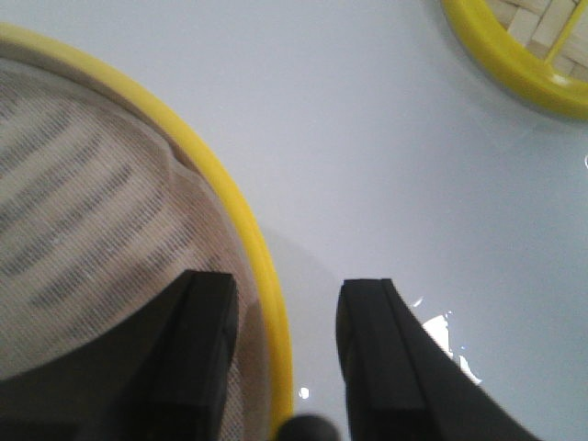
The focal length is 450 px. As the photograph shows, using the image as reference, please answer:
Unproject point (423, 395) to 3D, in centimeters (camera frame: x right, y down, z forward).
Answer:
(2.0, 3.1, 7.2)

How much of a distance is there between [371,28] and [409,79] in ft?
0.139

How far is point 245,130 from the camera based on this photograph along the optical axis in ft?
0.893

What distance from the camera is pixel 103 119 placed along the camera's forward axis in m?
0.186

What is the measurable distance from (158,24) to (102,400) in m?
0.262

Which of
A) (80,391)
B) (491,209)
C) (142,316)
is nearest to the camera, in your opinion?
(80,391)

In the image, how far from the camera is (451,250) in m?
0.274

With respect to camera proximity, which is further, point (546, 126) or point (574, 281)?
point (546, 126)

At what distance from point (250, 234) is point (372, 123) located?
0.469ft

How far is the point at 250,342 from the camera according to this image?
17.5 centimetres

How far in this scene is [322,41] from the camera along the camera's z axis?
293 mm

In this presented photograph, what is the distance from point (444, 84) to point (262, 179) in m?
0.138

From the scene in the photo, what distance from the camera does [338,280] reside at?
0.851 ft

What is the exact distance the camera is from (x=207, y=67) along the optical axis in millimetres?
278

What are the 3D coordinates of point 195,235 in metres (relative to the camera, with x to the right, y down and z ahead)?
(-0.041, 0.015, 0.186)

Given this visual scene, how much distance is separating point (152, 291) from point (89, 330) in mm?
26

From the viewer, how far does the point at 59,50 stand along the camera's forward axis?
0.561 feet

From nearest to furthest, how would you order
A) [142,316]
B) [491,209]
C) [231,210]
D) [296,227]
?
[142,316] < [231,210] < [296,227] < [491,209]

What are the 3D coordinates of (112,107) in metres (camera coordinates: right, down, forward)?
(-0.075, -0.038, 0.186)

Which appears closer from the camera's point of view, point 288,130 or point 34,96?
point 34,96

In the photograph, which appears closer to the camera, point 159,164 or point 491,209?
point 159,164

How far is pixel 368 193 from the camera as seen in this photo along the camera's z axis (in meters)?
0.274

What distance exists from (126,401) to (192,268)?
12.8 centimetres
